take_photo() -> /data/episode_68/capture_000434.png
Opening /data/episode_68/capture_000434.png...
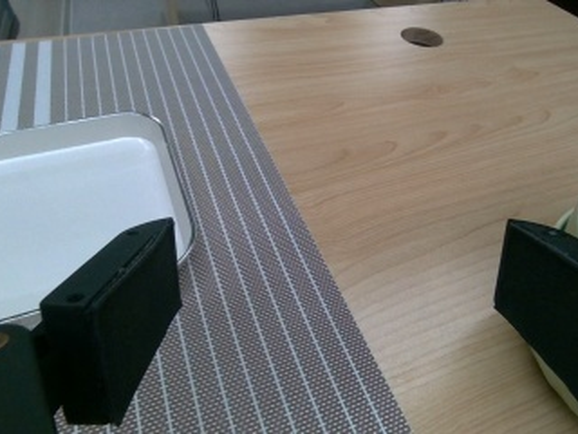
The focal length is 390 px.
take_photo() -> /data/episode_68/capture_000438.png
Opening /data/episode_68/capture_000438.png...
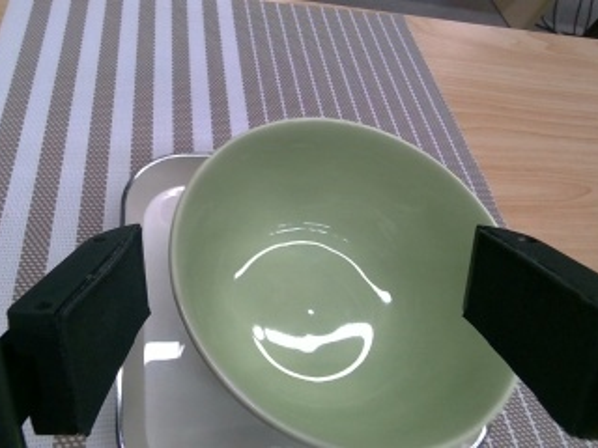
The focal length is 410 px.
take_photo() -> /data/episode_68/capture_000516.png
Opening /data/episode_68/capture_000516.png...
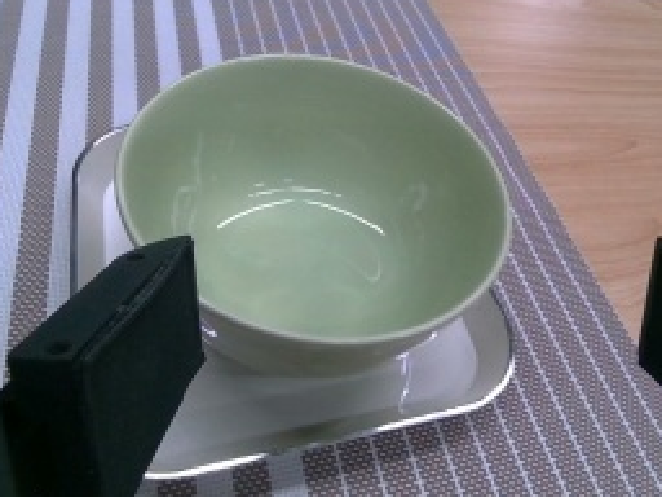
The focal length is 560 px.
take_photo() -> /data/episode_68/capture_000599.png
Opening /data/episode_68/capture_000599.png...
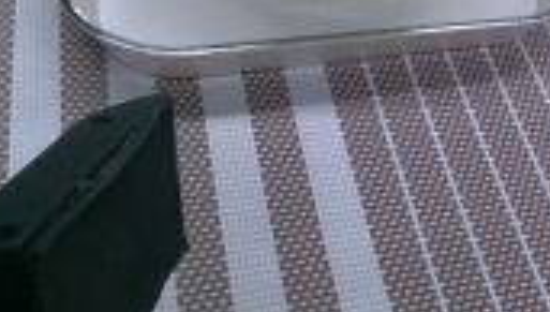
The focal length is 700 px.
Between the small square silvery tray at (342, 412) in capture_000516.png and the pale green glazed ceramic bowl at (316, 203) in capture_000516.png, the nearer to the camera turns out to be the small square silvery tray.
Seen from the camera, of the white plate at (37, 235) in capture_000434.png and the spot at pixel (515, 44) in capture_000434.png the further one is the spot at pixel (515, 44) in capture_000434.png.
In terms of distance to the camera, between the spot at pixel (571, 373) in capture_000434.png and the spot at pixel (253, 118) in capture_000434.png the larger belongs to the spot at pixel (253, 118) in capture_000434.png.
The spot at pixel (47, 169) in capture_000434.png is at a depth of 27.6 centimeters.
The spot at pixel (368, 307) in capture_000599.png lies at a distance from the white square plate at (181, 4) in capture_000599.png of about 10.1 centimeters.
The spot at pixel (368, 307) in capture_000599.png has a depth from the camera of 15.8 centimeters.
